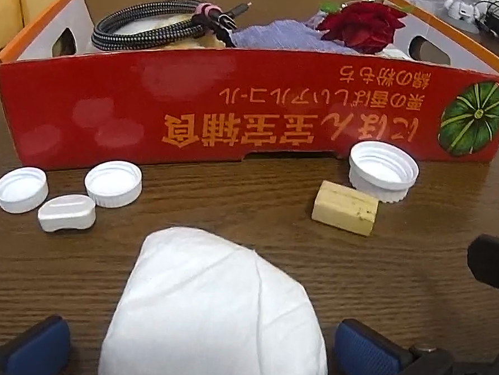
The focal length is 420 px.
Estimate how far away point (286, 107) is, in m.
0.21
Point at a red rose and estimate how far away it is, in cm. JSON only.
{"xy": [364, 23], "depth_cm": 24.0}
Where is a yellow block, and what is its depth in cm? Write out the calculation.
Position in the image: (346, 207)
Endpoints: (314, 198), (375, 218)
Apparent size = √((375 − 314)² + (218 − 198)²) = 64 px
Physical size ≈ 3.1 cm
Depth = focal length × physical size / apparent size = 420 × 3.1 / 64 = 20.3 cm
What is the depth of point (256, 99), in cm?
20.8
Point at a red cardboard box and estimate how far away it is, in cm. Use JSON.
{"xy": [251, 109], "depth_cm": 21.2}
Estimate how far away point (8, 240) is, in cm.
19.1
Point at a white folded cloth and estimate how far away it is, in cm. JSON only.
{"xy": [211, 322], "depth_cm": 13.5}
